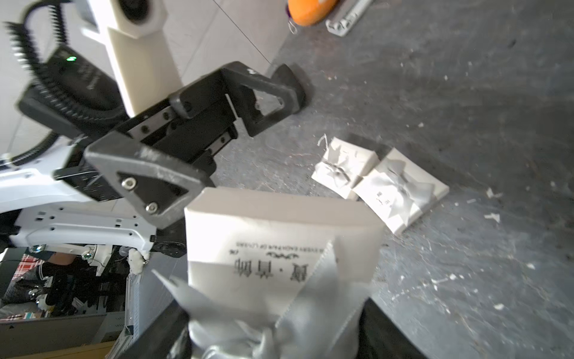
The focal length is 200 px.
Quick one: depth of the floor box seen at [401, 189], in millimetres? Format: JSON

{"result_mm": 239}

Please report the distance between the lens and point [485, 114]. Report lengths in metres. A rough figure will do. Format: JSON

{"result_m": 0.24}

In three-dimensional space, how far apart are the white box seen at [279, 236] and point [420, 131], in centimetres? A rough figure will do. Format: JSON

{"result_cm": 30}

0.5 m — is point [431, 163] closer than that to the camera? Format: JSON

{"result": true}

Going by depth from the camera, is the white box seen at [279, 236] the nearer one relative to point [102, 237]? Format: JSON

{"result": true}

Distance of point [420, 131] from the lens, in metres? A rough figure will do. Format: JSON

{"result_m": 0.28}

